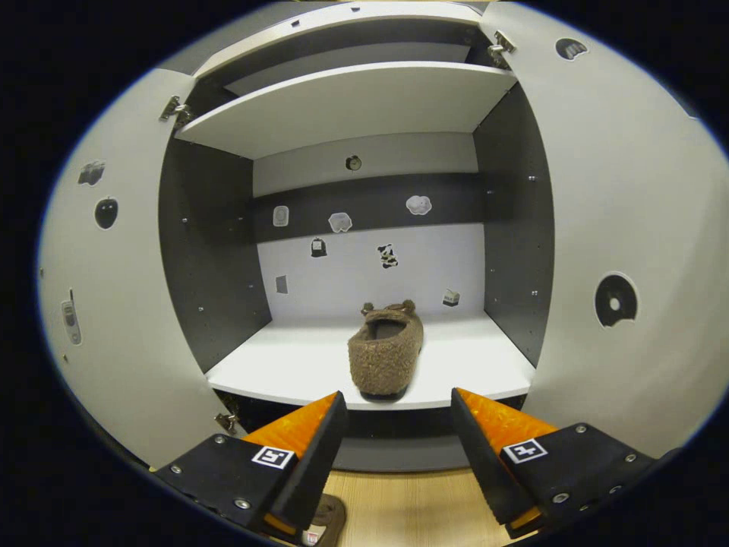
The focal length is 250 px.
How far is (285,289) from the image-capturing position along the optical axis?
54.4 centimetres

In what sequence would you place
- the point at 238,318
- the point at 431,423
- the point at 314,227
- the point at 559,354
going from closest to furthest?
the point at 559,354 → the point at 431,423 → the point at 238,318 → the point at 314,227

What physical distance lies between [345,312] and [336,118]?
0.46m

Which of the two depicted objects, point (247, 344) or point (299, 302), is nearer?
point (247, 344)

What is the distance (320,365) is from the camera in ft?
1.14

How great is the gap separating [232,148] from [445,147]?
449 millimetres

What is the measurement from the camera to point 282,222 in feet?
1.67

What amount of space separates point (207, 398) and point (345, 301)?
365mm

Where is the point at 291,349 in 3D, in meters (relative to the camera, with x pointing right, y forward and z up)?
(-0.136, 0.408, -0.153)

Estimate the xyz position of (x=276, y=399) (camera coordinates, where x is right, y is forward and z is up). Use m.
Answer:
(-0.123, 0.266, -0.185)

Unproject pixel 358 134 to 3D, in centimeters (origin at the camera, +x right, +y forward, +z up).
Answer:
(-2.2, 43.6, 33.4)

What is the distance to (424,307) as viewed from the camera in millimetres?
511

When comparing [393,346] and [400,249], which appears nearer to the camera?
[393,346]

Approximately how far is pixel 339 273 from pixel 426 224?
0.711ft

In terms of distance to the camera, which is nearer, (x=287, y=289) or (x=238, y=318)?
(x=238, y=318)

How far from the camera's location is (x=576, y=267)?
0.14m

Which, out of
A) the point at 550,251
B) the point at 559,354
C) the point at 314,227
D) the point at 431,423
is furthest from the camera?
the point at 314,227

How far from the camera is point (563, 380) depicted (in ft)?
0.49

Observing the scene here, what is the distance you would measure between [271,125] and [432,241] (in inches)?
16.17

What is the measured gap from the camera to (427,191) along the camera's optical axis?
0.46 meters

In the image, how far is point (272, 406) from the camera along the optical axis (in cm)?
44.6

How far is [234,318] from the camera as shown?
42.1 centimetres

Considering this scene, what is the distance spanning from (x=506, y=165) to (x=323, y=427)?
0.40 meters
